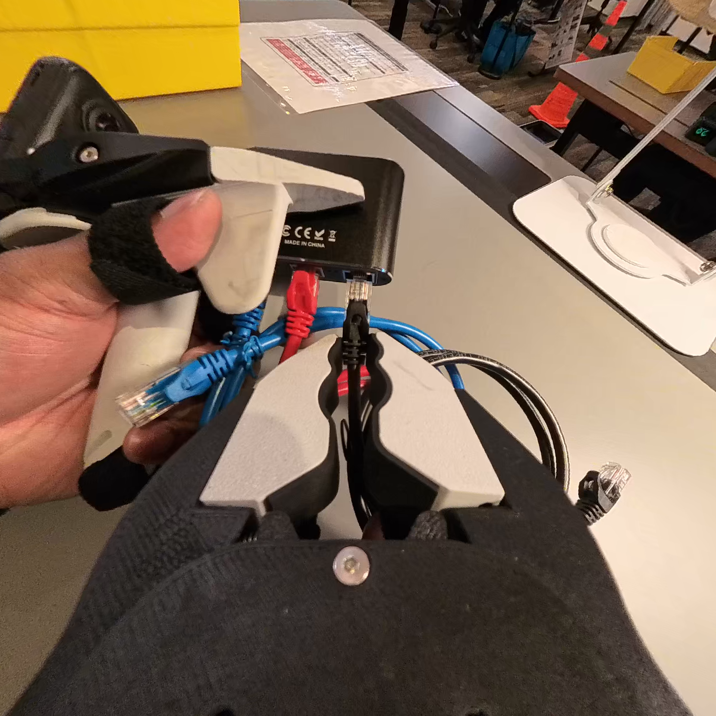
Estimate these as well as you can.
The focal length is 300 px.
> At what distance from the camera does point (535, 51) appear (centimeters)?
341.2 centimetres
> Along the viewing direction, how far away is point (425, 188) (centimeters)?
31.9 centimetres
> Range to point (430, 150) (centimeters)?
35.8 centimetres
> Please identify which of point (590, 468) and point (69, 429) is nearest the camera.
point (69, 429)
